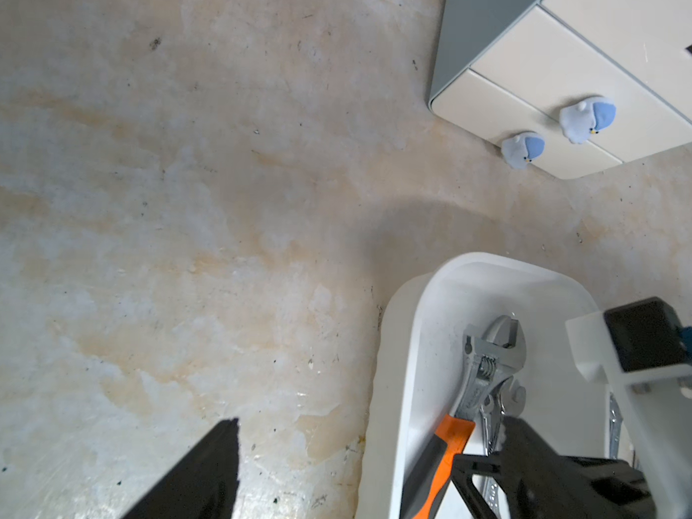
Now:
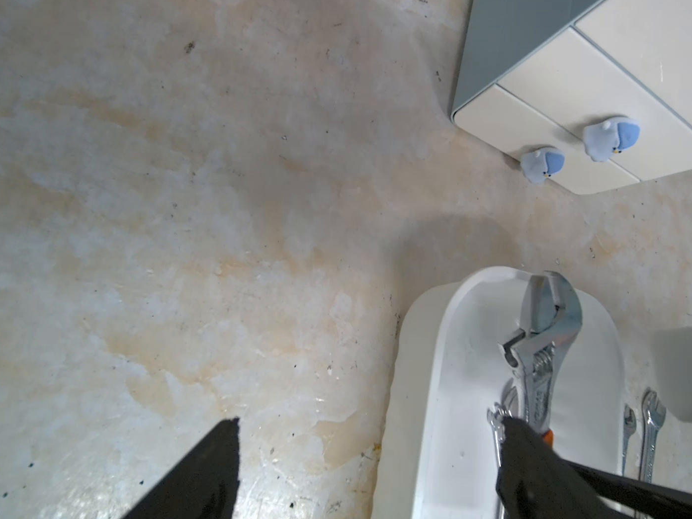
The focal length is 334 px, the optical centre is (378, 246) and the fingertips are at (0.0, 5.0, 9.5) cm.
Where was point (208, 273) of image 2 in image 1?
[182, 271]
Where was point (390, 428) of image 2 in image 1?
[373, 420]
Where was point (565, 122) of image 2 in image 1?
[543, 105]
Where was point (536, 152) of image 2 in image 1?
[515, 137]
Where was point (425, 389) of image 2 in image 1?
[401, 380]
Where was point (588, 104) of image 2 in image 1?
[564, 86]
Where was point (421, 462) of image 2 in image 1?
[399, 453]
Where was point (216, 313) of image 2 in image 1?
[191, 311]
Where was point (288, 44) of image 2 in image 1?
[257, 37]
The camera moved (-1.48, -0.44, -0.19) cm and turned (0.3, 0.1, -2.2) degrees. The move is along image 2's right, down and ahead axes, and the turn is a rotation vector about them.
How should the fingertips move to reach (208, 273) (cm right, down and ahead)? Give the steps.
Match in image 1: (182, 271)
Lens distortion: small
Corrected for the turn = (182, 271) rotated by (-0.3, -0.1, 2.2) degrees = (180, 265)
Disparity in x = 180 - 208 = -28 px
Pixels from centre = 180 - 378 = -198 px
Depth = (focal length * move right - pixels from centre * move ahead) / disparity = (334 * (-1.48) - (-198) * (-0.19)) / (-28) = (-494.32 - 37.62) / (-28) = -531.94 / (-28) = 19.0 cm
Right of the camera ~ -9.6 cm
Down from the camera ~ 1.4 cm
Offset = (right, down, depth) - fingertips = (-9.6, 1.4, 19.0) - (0.0, 5.0, 9.5) = (-9.6, -3.6, 9.5) cm
Is that point where the fingertips would close? no
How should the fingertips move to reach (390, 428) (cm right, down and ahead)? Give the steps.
Match in image 1: (373, 420)
Lens distortion: small
Corrected for the turn = (373, 420) rotated by (-0.3, -0.1, 2.2) degrees = (366, 422)
Disparity in x = 366 - 390 = -24 px
Pixels from centre = 366 - 378 = -12 px
Depth = (focal length * move right - pixels from centre * move ahead) / disparity = (334 * (-1.48) - (-12) * (-0.19)) / (-24) = (-494.32 - 2.28) / (-24) = -496.6 / (-24) = 20.7 cm
Right of the camera ~ 0.8 cm
Down from the camera ~ 10.6 cm
Offset = (right, down, depth) - fingertips = (0.8, 10.6, 20.7) - (0.0, 5.0, 9.5) = (0.8, 5.6, 11.2) cm
Is that point where the fingertips would close? no
